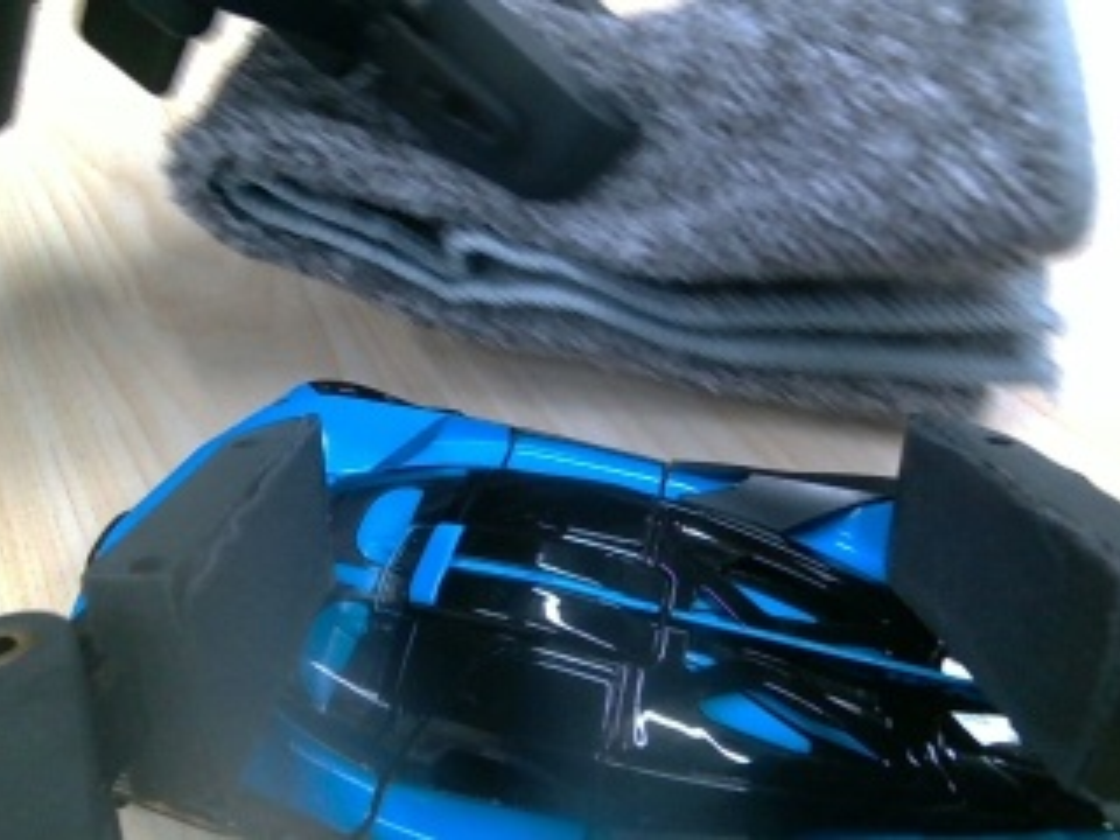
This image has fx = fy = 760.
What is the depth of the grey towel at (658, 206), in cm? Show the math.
Actual size ~ 14.5 cm
Edges: (183, 206), (1090, 206)
Apparent size = 1090 - 183 = 907 px
Distance = focal length * actual size / apparent size = 760 * 14.5 / 907 = 12.1 cm
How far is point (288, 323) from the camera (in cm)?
17.5
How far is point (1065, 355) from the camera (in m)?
0.154
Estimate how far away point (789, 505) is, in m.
0.105
